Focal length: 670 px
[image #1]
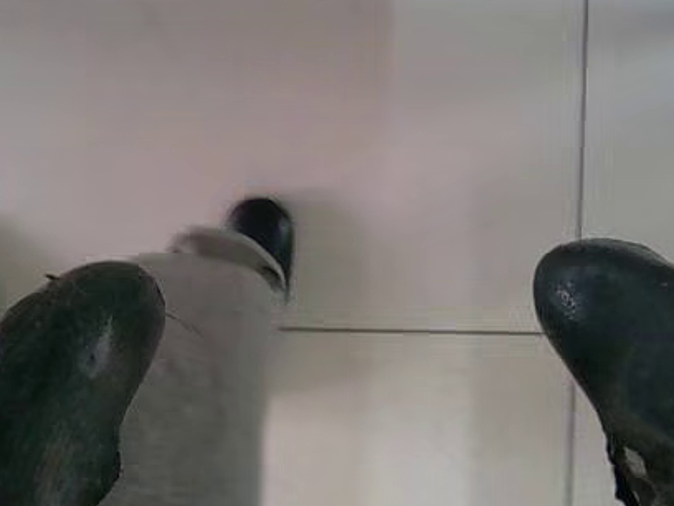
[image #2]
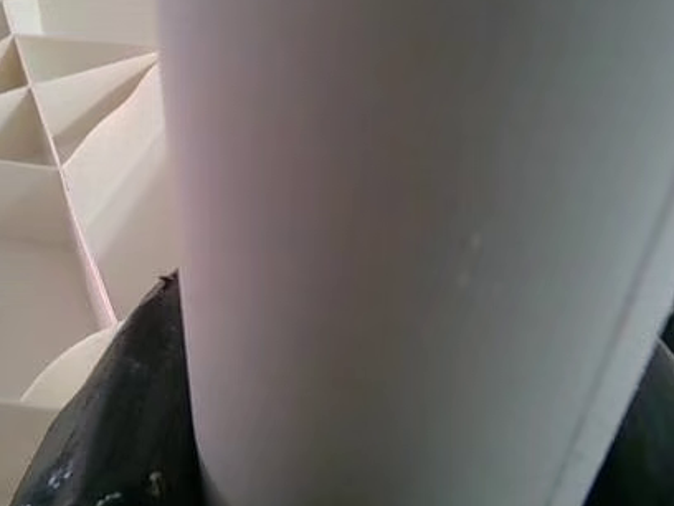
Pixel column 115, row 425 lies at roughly 2.4 inches from the camera.
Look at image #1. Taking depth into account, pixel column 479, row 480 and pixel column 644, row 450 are 24.2 inches apart.
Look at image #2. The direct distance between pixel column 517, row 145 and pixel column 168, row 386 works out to 1.5 inches.
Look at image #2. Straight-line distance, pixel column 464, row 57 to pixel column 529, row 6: 0.2 inches.
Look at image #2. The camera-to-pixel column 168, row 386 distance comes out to 2.5 inches.
